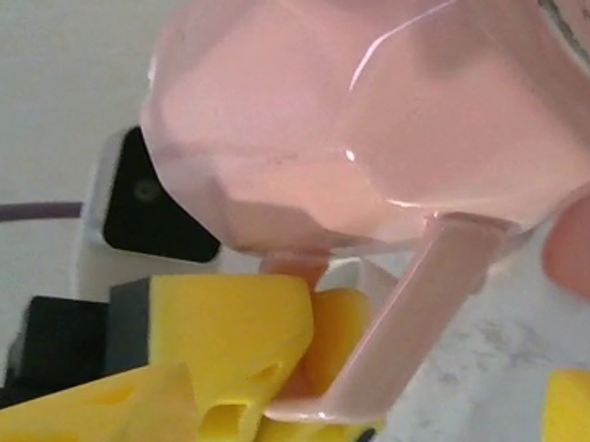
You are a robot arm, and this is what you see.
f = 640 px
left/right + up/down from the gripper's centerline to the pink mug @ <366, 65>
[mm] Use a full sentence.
To center the pink mug @ <366, 65> on the tool axis, the gripper moves 1 millimetre to the left and 46 millimetres up.
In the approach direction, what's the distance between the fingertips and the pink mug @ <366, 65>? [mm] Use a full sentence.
The fingertips would draw level with the pink mug @ <366, 65> after a forward move of 15 millimetres.
